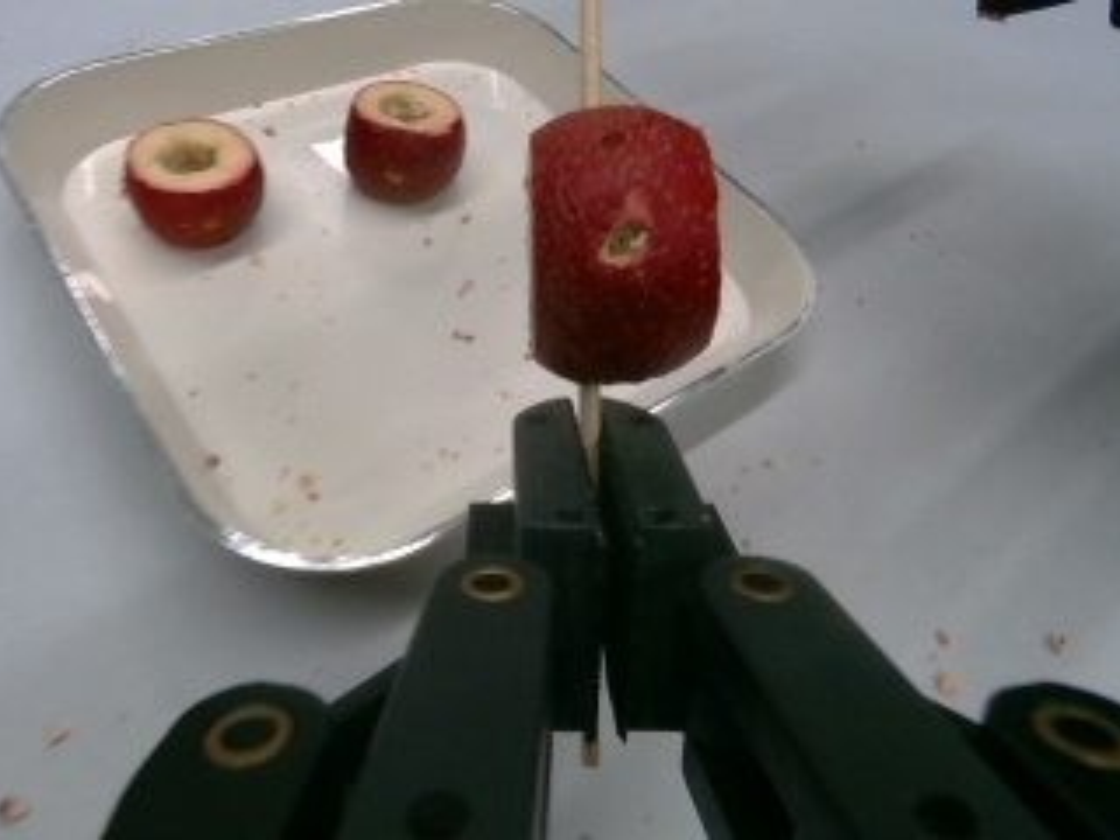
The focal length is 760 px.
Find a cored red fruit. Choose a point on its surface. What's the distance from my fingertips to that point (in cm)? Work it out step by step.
Where the fingertips would meet: at (569, 470), depth ≈ 11.4 cm
Cored red fruit: at (624, 197), depth ≈ 7.1 cm
Ahead = object depth − fingertip depth = 7.1 − 11.4 = -4.3 cm
Right of the fingertips ≈ 0.2 cm
Down from the fingertips ≈ -2.8 cm
Straight-line distance = √(ahead² + right² + down²) = √((-4.3)² + 0.2² + (-2.8)²) = 5.1 cm
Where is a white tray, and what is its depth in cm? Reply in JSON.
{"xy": [316, 348], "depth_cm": 16.4}
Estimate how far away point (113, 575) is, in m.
0.133
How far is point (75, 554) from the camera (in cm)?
13.4
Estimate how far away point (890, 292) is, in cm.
20.8
